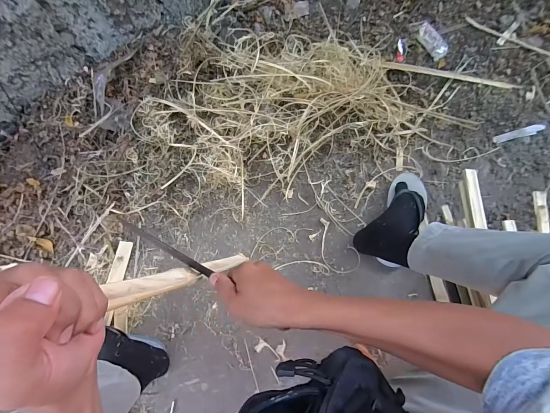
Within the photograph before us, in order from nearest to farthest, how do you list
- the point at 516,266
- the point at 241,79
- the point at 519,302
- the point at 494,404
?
the point at 494,404 < the point at 519,302 < the point at 516,266 < the point at 241,79

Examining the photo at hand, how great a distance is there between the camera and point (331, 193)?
812mm

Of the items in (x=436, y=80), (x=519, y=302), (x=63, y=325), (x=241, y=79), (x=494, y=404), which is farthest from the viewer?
(x=436, y=80)

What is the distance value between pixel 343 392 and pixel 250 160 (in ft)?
2.045

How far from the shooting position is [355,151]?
2.775 ft

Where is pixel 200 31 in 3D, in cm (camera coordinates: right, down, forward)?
(-20.7, -48.7, 82.2)

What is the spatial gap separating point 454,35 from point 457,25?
0.034 meters

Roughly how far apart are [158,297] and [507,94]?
3.755 ft

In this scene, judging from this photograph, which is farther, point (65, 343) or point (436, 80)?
point (436, 80)

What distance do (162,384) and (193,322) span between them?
148 millimetres

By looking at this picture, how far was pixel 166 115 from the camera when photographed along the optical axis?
2.503 ft

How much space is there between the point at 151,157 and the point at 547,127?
3.627 feet

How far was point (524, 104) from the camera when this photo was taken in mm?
877

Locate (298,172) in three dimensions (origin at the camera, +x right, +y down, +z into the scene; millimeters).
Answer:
(66, -94, 834)

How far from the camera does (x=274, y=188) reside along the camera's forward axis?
82.4 cm

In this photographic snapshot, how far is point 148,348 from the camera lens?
66.3cm

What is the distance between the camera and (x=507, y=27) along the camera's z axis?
90.6 cm

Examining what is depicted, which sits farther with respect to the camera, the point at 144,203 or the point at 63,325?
the point at 144,203

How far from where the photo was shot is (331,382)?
0.279 metres

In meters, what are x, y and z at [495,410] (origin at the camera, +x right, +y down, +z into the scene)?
(0.175, 0.161, 0.234)

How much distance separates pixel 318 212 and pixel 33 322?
0.699 metres

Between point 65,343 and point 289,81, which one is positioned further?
point 289,81

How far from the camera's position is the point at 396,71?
865 mm
